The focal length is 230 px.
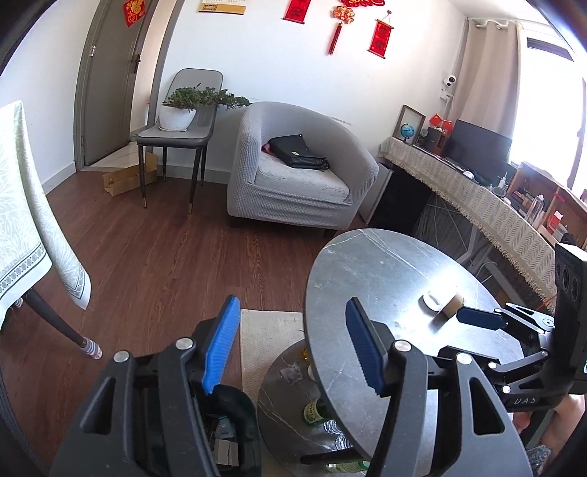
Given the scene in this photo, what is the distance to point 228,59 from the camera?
3.479ft

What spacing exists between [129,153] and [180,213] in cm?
134.8

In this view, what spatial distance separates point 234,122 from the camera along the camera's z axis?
1.329 m

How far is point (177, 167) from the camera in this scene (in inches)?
57.55

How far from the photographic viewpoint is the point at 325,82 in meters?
1.246

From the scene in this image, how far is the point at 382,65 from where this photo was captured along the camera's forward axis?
116.5 centimetres

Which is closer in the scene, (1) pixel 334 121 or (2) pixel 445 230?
(1) pixel 334 121

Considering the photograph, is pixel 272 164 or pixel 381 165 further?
pixel 381 165

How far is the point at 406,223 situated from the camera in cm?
170.3

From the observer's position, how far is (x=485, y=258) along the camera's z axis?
932 mm

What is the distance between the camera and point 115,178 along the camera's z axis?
1.189 m

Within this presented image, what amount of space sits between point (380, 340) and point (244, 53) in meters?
1.637

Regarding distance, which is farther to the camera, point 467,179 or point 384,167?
point 384,167

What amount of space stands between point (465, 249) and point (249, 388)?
1540 millimetres

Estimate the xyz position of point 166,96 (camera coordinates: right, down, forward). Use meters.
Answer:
(-0.864, -1.010, 1.127)

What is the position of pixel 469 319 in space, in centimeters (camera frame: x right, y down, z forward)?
(18.5, 7.9, 16.9)

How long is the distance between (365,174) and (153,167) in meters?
1.399

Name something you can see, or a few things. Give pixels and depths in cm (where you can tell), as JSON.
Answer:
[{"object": "grey armchair", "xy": [297, 176], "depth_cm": 104.4}, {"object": "plant", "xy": [183, 121], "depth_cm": 101.6}, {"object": "cream rug", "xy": [264, 338], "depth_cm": 73.8}, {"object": "cloth-covered table", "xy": [22, 228]}, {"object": "dark green trash bin", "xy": [239, 437]}, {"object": "cup", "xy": [450, 303], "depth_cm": 25.9}]
